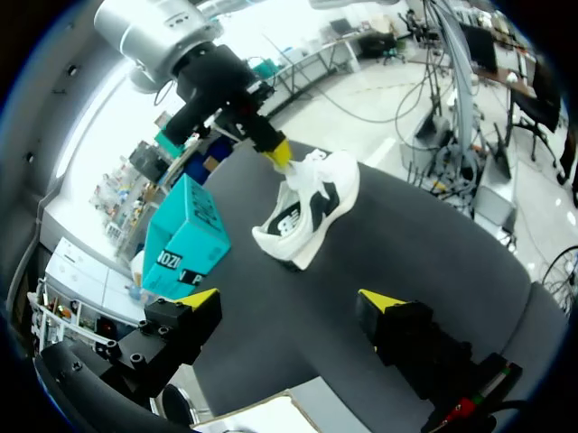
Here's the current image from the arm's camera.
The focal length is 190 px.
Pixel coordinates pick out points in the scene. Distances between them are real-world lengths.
What's the spatial distance between the spot at pixel 389,163 and the spot at pixel 144,106?

3.30 meters

Please tell me whether the spot at pixel 389,163 or the spot at pixel 252,373 is farther from the camera.

the spot at pixel 389,163

Estimate depth: the spot at pixel 329,67.

2.96 meters

